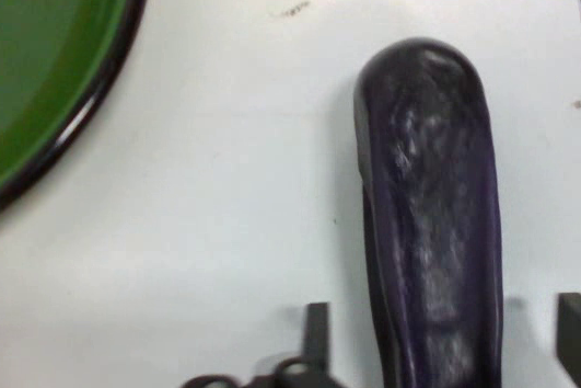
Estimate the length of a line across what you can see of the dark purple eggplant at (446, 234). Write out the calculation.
True span ≈ 4.1 cm
Opposite edges: (366, 241), (499, 230)
Span in the image = √((499 - 366)² + (241 - 230)²) = 133 px
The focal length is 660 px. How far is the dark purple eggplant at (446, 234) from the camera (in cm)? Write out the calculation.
Distance = focal length × true span / span in the image = 660 × 4.1 / 133 = 20.3 cm
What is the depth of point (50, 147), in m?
0.195
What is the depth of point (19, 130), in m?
0.215
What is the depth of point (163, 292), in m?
0.217
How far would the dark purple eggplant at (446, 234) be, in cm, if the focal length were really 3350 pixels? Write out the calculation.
Distance = focal length × true span / span in the image = 3350 × 4.1 / 133 = 103.3 cm
